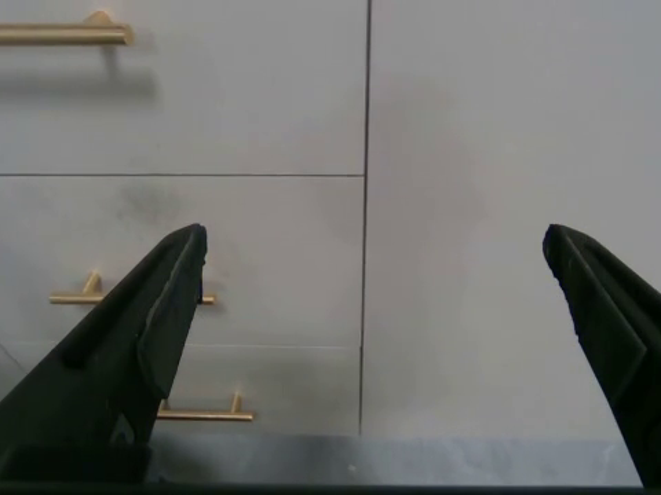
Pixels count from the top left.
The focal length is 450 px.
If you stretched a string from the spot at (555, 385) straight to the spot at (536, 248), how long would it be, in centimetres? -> 23.9 centimetres
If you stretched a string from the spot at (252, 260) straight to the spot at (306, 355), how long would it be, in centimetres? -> 14.8 centimetres
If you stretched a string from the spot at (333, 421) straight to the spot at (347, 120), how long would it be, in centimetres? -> 43.0 centimetres
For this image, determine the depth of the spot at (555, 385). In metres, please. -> 0.507 metres
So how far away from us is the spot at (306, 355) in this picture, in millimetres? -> 476 millimetres
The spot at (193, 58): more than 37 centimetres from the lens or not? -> No
